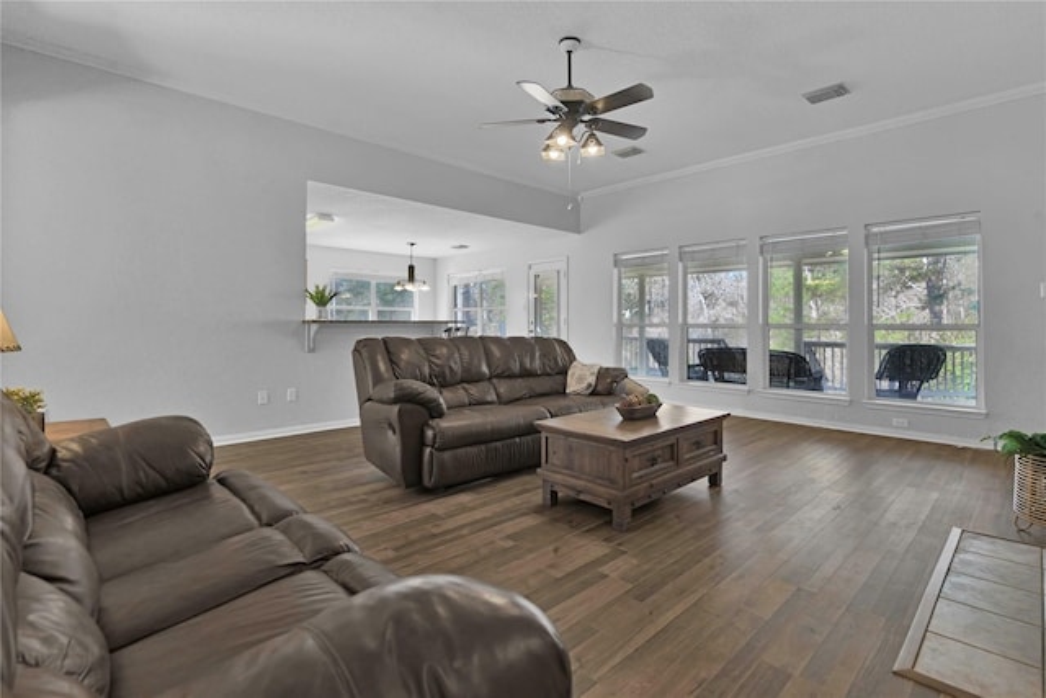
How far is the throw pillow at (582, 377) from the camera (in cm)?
455.1
